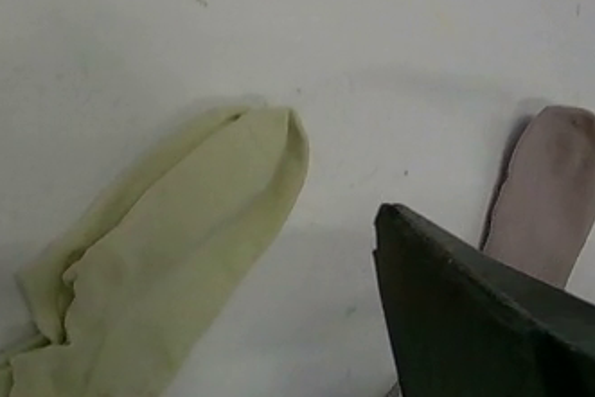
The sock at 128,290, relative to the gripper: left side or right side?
Left
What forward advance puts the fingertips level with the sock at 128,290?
3.9 centimetres
